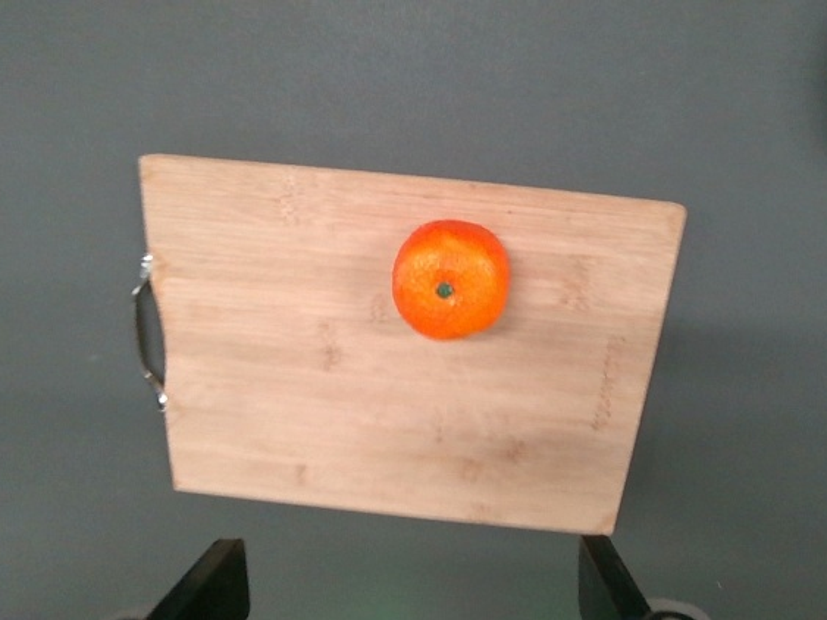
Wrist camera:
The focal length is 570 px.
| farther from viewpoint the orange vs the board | the board |
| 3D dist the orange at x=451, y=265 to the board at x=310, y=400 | 15.6 cm |
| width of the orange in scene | 6.4 cm |
